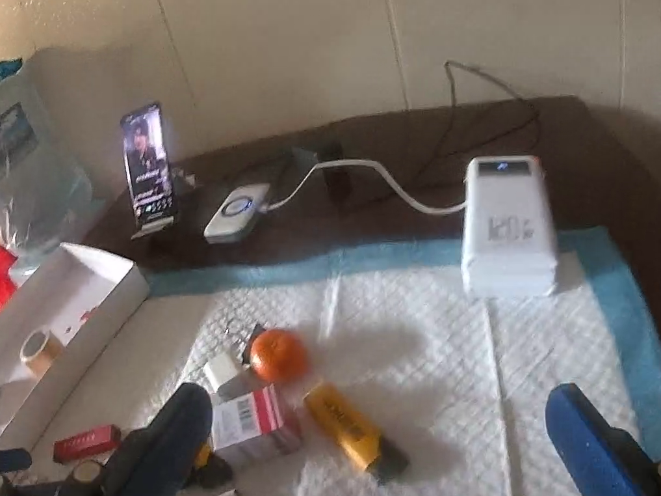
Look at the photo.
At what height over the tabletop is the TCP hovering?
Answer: 11.2 centimetres
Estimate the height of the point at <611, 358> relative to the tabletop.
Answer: 0.0 centimetres
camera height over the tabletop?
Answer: 22.2 centimetres
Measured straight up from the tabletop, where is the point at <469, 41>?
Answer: 10.1 centimetres
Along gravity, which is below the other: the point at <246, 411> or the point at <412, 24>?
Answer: the point at <246, 411>
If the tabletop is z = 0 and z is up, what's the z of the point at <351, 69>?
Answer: 8.0 centimetres
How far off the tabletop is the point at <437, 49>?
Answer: 9.3 centimetres
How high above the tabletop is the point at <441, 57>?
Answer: 7.8 centimetres
